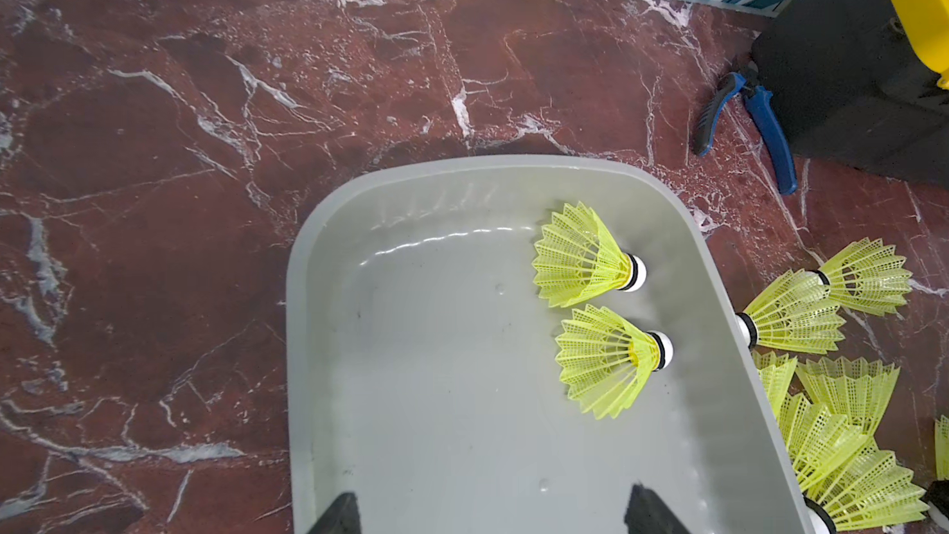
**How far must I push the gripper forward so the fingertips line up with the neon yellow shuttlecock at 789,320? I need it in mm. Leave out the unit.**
207

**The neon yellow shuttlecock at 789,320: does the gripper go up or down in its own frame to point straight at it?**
down

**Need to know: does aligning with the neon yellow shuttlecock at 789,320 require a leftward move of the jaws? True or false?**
false

